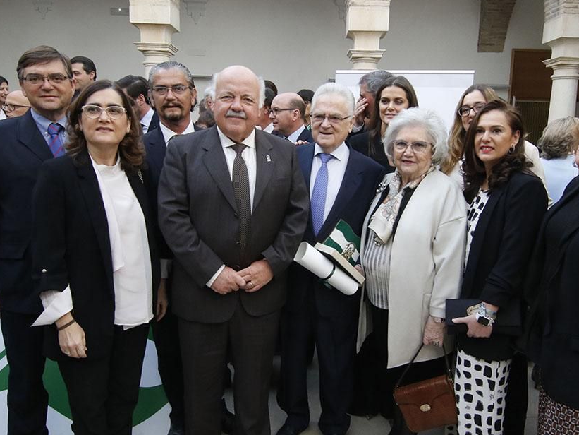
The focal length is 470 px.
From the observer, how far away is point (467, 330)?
80.9 inches

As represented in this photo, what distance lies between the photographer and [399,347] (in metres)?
2.23

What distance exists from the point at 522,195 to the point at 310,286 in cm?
112

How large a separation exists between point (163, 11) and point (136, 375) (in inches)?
260

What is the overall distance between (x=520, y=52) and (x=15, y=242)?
37.4 ft

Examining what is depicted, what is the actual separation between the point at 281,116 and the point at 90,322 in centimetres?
245

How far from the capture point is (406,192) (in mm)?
2283

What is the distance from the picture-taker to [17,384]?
225 cm

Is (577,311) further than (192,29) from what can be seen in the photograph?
No

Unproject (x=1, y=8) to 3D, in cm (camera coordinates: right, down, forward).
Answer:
(-615, -446, 1027)

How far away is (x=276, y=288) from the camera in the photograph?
87.7 inches

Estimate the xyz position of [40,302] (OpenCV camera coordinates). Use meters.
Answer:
(-1.12, 0.38, 2.15)

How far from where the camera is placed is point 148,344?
2.79 meters

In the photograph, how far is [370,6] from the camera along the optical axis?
23.4ft

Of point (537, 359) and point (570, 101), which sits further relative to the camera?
point (570, 101)

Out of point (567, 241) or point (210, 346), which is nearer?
point (567, 241)

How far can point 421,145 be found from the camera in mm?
2208

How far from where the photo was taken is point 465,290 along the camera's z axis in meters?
2.11

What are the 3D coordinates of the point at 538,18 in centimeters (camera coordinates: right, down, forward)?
(574, -459, 1054)

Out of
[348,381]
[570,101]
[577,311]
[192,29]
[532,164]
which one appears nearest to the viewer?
[577,311]

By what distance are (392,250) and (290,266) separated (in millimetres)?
574

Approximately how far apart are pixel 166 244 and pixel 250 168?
1.88 feet

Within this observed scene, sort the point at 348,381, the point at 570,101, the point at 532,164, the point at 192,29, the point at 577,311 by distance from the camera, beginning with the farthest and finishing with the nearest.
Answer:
the point at 192,29 > the point at 570,101 > the point at 348,381 > the point at 532,164 > the point at 577,311
